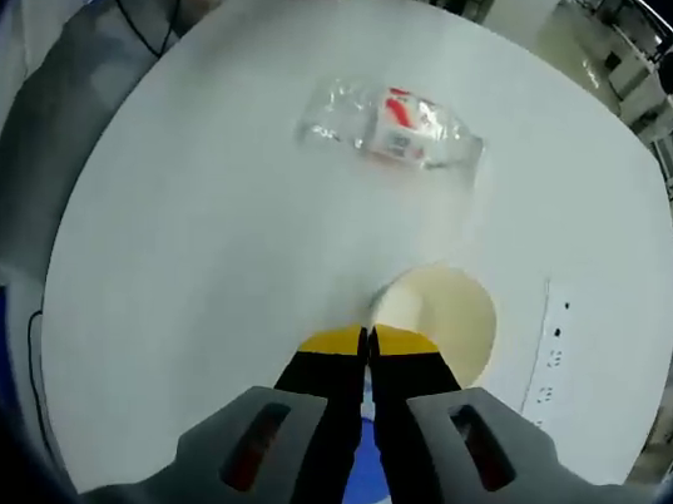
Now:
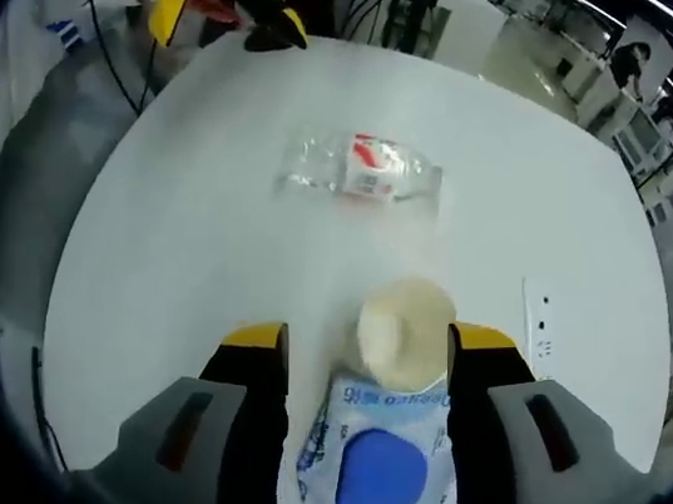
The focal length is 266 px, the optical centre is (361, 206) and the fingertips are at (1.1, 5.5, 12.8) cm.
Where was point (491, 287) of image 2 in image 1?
[515, 282]
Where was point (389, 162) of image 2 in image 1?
[424, 124]
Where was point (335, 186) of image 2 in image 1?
[361, 143]
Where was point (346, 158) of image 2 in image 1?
[377, 113]
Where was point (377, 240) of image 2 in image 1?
[404, 210]
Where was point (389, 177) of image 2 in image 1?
[423, 140]
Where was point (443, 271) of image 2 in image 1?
[469, 255]
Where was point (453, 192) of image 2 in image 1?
[492, 166]
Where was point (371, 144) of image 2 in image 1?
[407, 101]
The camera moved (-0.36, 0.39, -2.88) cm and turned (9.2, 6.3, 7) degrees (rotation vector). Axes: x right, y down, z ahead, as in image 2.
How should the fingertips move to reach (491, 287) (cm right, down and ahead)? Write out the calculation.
Match in image 1: (515, 282)
Lens distortion: too large to triangulate
Depth by eye ≈ 25.4 cm
Right of the camera ≈ 14.1 cm
Down from the camera ≈ 8.9 cm
Offset = (right, down, depth) − fingertips = (14.1, 8.9, 25.4) − (1.1, 5.5, 12.8) = (13.0, 3.4, 12.6) cm
Between the fingers? no
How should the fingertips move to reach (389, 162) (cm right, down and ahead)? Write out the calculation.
Match in image 1: (424, 124)
Lens distortion: small
Without the rotation = (424, 124) rotated by (-9.2, -6.3, -7) degrees = (385, 165)
Shift in x = 385 − 389 = -4 px, too small to triangulate
Depth by eye ≈ 24.5 cm
Right of the camera = (x − centre x) × depth ÷ focal length = (389 − 361) × 24.5 ÷ 266 = 2.6 cm
Down from the camera = (y − centre y) × depth ÷ focal length = (162 − 206) × 24.5 ÷ 266 = -4.1 cm
Offset = (right, down, depth) − fingertips = (2.6, -4.1, 24.5) − (1.1, 5.5, 12.8) = (1.5, -9.6, 11.7) cm
Between the fingers? no
